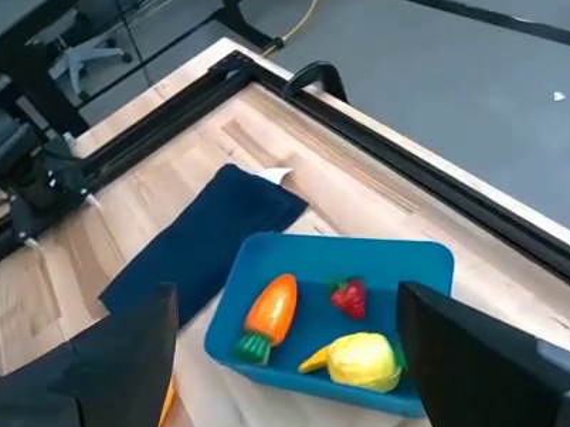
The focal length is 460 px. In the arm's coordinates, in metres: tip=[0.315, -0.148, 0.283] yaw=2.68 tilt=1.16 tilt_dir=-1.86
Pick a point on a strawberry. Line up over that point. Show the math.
Strawberry: at (348, 297)
Going straight down, the gripper lands: below the image
Error right in the image ≈ -0.020 m
Error up in the image ≈ 0.170 m
Image right, in the arm's axes = (cos(yaw), sin(yaw)) = (cos(2.68), sin(2.68)) = (-0.895, 0.445)
Image up, in the arm's axes = (-sin(yaw), cos(yaw)) = (-0.445, -0.895)
Move = error right × image right + error up × image up = -0.020 × (-0.895, 0.445) + 0.170 × (-0.445, -0.895) = (-0.058, -0.161) m
Target = tip + move = (0.315, -0.148) + (-0.058, -0.161) = (0.257, -0.309) m
Distance to move = √((-0.058)² + (-0.161)²) = 0.171 m
Lined up before the move (within 0.02 m)? 0.171 ≥ 0.02, so no
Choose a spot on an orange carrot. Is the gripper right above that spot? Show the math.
Orange carrot: at (270, 318)
Going straight down, the gripper lands: below the image
Error right in the image ≈ -0.090 m
Error up in the image ≈ 0.161 m
Image right, in the arm's axes = (cos(yaw), sin(yaw)) = (cos(2.68), sin(2.68)) = (-0.895, 0.445)
Image up, in the arm's axes = (-sin(yaw), cos(yaw)) = (-0.445, -0.895)
Move = error right × image right + error up × image up = -0.090 × (-0.895, 0.445) + 0.161 × (-0.445, -0.895) = (0.009, -0.184) m
Target = tip + move = (0.315, -0.148) + (0.009, -0.184) = (0.324, -0.332) m
Distance to move = √(0.009² + (-0.184)²) = 0.184 m
Lined up (within 0.02 m)? 0.184 ≥ 0.02, so no
